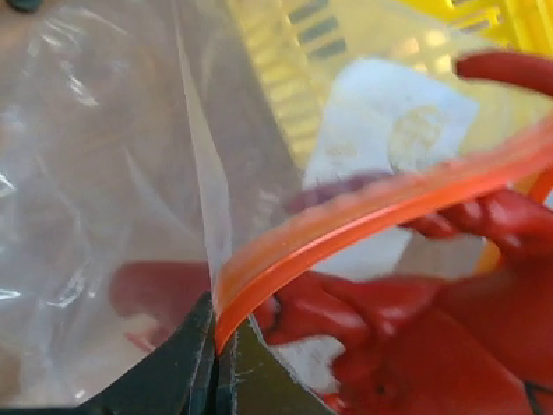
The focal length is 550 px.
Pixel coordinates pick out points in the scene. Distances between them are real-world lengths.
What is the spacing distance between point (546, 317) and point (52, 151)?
290 millimetres

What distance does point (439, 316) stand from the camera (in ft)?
0.48

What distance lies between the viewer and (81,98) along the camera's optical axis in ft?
1.11

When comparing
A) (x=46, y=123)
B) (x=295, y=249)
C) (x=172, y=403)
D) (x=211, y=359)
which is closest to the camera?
(x=172, y=403)

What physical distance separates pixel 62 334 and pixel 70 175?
0.314ft

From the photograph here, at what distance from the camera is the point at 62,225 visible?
1.064 ft

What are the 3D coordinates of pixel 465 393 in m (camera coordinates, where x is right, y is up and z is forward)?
(0.047, -0.046, 0.135)

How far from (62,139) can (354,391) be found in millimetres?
252

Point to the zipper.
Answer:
(400, 204)

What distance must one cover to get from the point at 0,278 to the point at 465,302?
26.4 centimetres

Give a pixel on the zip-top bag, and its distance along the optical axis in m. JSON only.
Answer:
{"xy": [66, 187], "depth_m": 0.328}

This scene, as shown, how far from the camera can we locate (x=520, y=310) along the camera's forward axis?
132 millimetres

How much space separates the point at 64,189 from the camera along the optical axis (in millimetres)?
328

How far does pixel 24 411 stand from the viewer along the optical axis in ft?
0.11

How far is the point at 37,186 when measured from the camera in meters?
0.32

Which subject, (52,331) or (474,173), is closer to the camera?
(474,173)

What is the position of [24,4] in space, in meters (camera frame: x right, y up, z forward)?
(-0.154, 0.123, 0.326)

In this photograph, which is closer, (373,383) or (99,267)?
(373,383)

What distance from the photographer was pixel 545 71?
0.12 m
